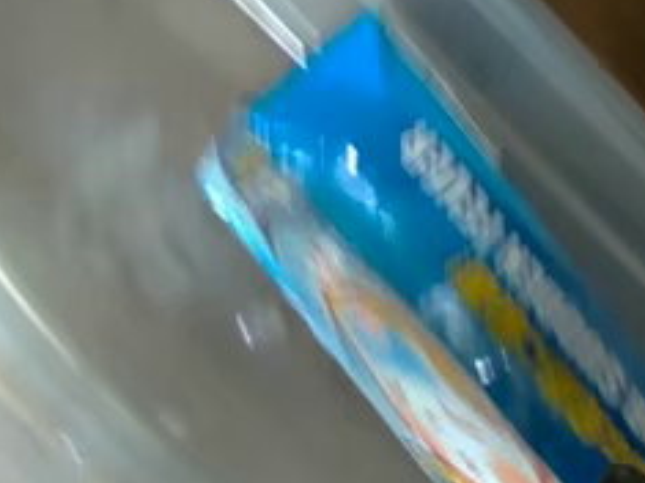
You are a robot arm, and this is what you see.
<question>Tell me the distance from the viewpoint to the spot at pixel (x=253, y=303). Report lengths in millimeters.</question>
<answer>Estimated at 229 mm.</answer>
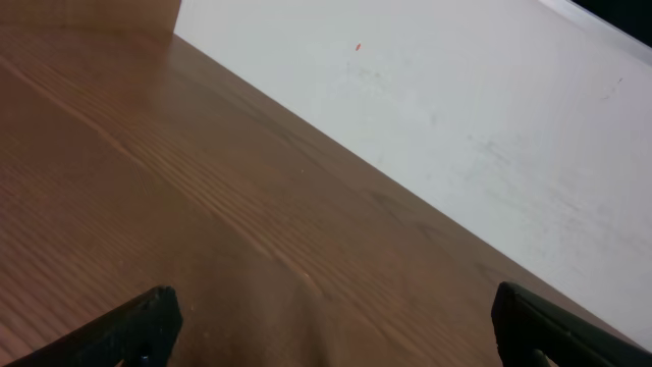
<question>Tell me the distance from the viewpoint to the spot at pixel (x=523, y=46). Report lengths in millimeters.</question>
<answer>Estimated at 500 mm.</answer>
